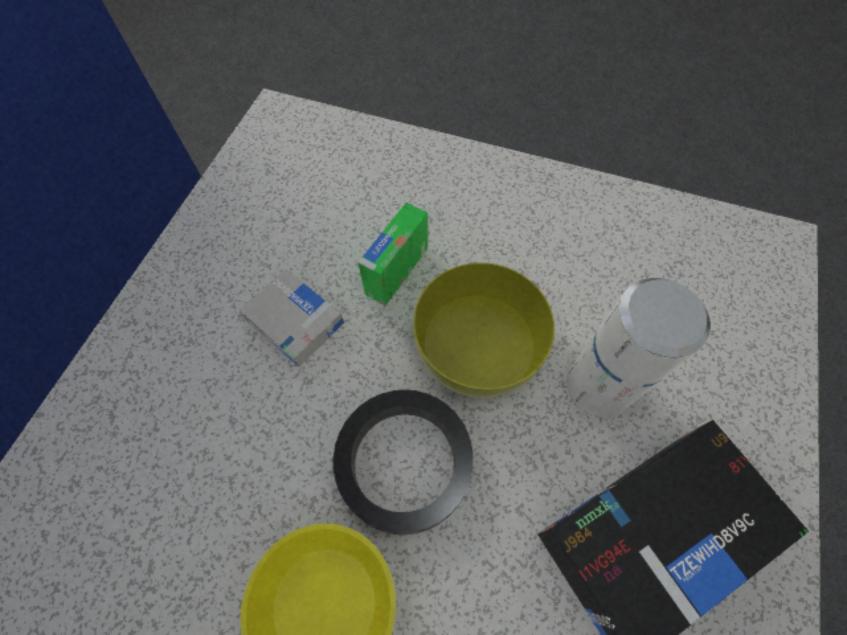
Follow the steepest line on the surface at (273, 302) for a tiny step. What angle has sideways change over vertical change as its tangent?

90 degrees

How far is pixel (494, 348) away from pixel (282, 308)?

183 mm

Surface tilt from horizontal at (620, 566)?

0 degrees

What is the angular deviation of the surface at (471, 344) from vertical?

90 degrees

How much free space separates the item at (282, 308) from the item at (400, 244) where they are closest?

32 mm

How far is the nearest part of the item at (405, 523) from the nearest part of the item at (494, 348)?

12 mm

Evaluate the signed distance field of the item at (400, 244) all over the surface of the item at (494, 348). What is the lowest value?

33 mm

